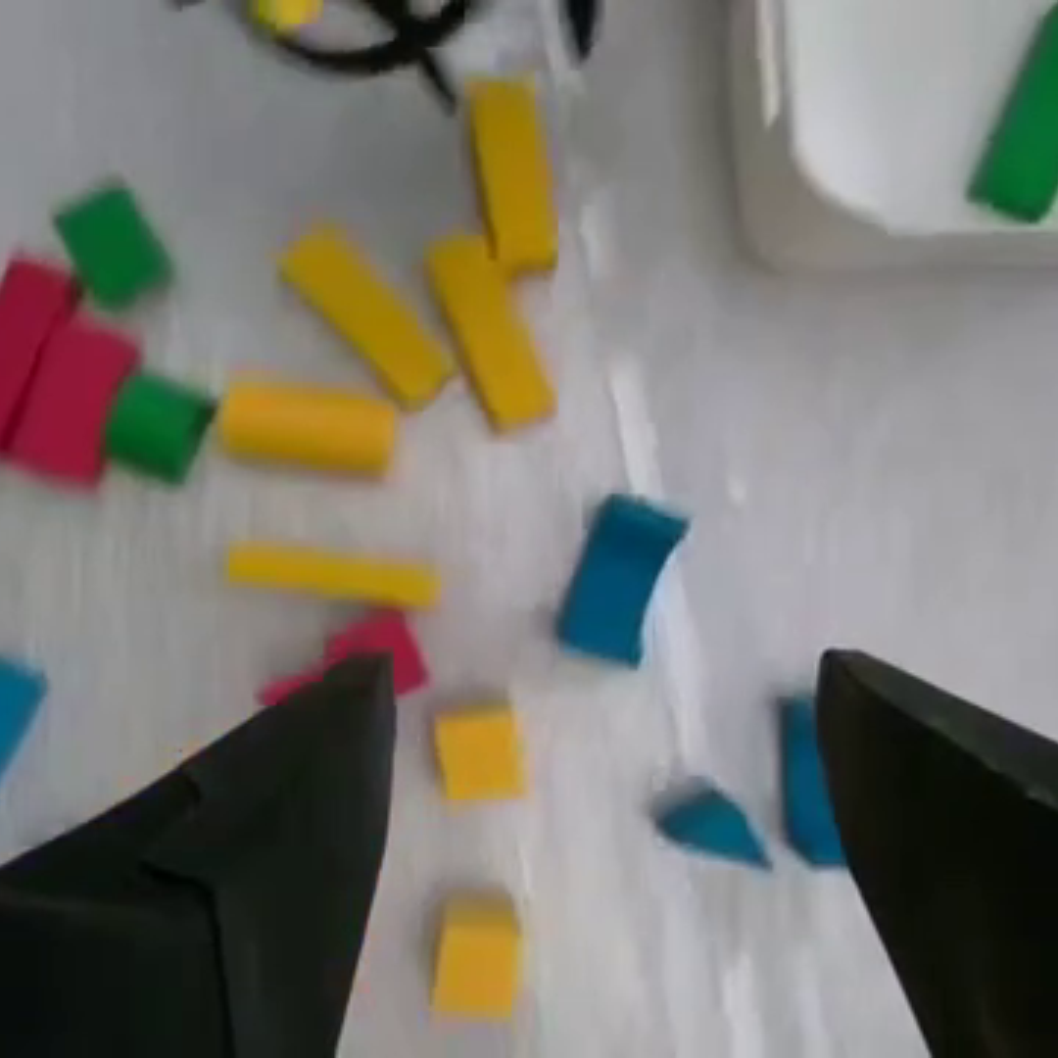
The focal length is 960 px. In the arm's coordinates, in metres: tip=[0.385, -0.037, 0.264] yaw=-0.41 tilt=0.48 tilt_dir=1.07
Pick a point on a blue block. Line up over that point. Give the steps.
Blue block: pixel (618, 577)
Spot straight below the gripper: (502, 653)
Error right in the picture: about 0.043 m
Error up in the picture: about 0.029 m
Picture right, in the arm's axes = (cos(yaw), sin(yaw)) = (cos(-0.41), sin(-0.41)) = (0.917, -0.399)
Picture up, in the arm's axes = (-sin(yaw), cos(yaw)) = (0.399, 0.917)
Move = error right * picture right + error up * picture up = 0.043 * (0.917, -0.399) + 0.029 * (0.399, 0.917) = (0.051, 0.009) m
Goal = tip + move = (0.385, -0.037) + (0.051, 0.009) = (0.436, -0.028) m
Length of the move = sqrt(0.051^2 + 0.009^2) = 0.052 m
Lined up to begin with (within 0.02 m)? 0.052 >= 0.02, so no
